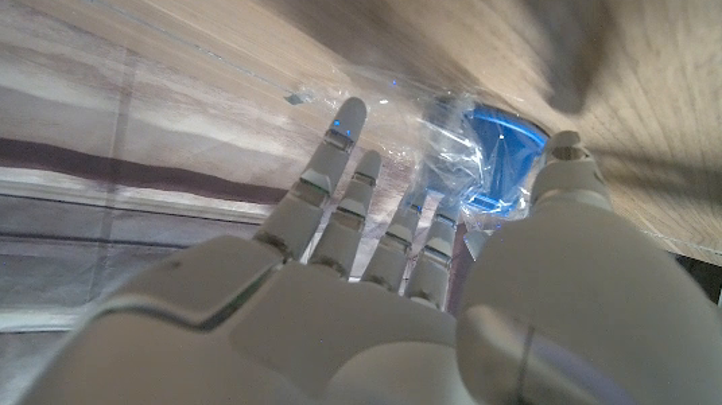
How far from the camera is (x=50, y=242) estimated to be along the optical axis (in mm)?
471

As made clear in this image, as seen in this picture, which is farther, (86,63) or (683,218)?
(86,63)

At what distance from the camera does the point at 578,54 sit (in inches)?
3.35

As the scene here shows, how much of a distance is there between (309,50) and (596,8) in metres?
0.146

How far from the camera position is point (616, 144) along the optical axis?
0.137 metres

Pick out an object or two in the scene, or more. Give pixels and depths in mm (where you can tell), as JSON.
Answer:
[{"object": "bowl", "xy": [504, 160], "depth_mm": 145}, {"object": "cellophane", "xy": [420, 160]}]

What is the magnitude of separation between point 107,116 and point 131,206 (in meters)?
0.124

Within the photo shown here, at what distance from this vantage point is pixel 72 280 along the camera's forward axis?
1.581ft

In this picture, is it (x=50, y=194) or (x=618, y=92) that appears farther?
(x=50, y=194)

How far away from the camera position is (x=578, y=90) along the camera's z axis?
0.104m

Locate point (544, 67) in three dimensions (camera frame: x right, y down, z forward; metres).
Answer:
(0.064, -0.043, 0.099)

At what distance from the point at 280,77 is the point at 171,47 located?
148 mm

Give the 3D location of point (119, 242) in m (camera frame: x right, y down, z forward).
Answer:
(-0.365, 0.058, 0.503)

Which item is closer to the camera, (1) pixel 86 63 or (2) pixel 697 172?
(2) pixel 697 172

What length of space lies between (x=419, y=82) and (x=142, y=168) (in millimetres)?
510

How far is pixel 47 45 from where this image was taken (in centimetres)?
44.1

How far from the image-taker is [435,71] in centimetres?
13.7

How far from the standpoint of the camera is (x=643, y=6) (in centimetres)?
6.1
